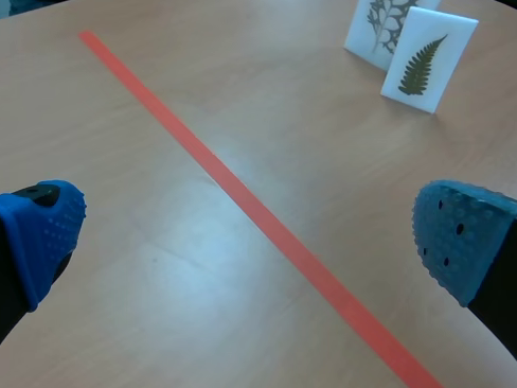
max dimension of the small fern card at pixel (x=432, y=39): 10.6 centimeters
the small fern card at pixel (x=432, y=39) breadth: 6.3 centimeters
the small fern card at pixel (x=432, y=39) distance from viewpoint: 42.7 centimeters
